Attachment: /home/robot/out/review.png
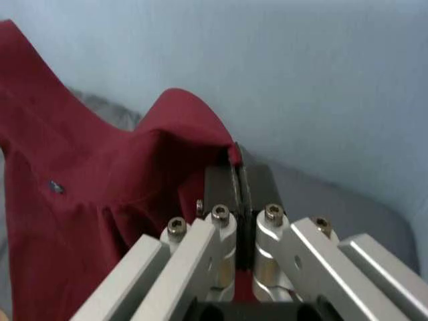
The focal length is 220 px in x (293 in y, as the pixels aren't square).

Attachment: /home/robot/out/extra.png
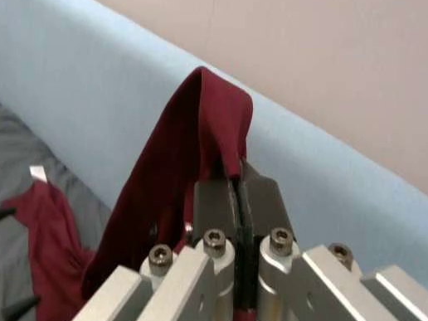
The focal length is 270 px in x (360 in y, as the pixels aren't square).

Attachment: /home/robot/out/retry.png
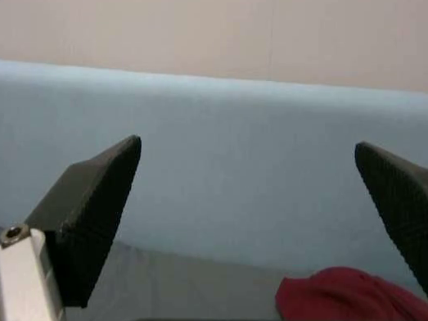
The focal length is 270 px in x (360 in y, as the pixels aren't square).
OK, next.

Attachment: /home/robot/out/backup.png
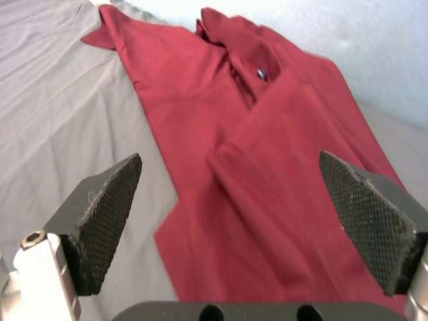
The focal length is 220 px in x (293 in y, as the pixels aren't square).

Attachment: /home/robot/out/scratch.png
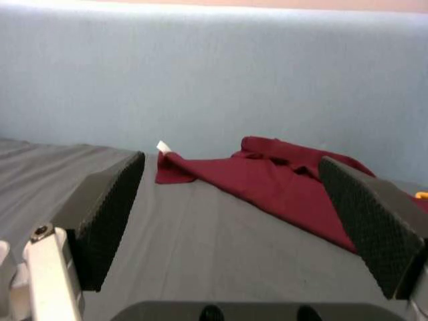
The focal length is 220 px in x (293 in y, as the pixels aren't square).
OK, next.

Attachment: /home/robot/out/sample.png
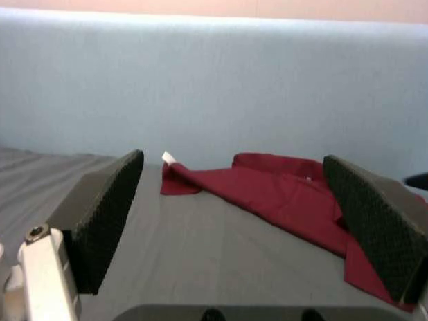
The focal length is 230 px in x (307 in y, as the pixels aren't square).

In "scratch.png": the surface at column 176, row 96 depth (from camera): 19.3 inches.
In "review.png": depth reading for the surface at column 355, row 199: 21.4 inches.
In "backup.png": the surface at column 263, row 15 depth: 18.2 inches.
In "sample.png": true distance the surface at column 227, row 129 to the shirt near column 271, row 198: 6.0 inches.
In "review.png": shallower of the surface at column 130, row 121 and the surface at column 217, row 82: The surface at column 217, row 82.
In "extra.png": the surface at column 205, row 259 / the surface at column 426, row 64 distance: 22.4 inches.
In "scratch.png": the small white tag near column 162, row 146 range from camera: 20.2 inches.
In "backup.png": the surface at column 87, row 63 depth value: 15.7 inches.
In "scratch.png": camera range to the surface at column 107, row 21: 17.7 inches.
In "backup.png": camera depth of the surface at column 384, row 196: 3.0 inches.
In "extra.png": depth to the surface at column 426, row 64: 19.0 inches.
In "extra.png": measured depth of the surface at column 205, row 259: 3.2 inches.
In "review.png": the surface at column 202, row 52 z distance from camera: 22.9 inches.
